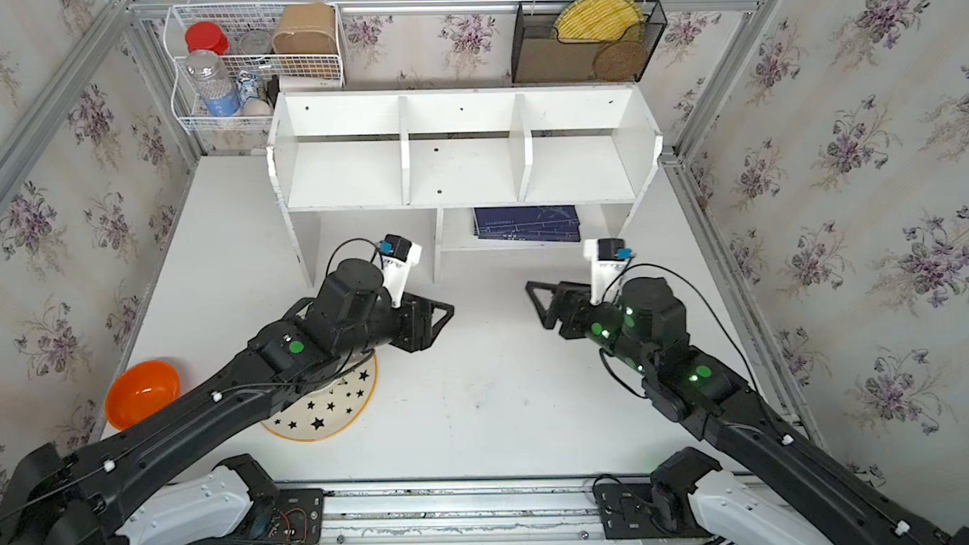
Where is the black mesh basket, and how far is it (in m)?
(541, 57), 0.974 m
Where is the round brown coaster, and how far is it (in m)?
(620, 60), 0.989 m
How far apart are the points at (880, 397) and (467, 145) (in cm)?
74.4
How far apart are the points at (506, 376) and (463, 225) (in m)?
0.274
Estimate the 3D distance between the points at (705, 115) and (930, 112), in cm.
46.7
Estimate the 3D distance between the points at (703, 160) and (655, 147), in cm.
56.2
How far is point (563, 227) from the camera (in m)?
0.917
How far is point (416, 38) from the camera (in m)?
1.067
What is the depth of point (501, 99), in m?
0.822
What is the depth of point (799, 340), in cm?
93.2
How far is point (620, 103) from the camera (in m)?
0.836
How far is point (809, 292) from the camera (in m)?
0.920
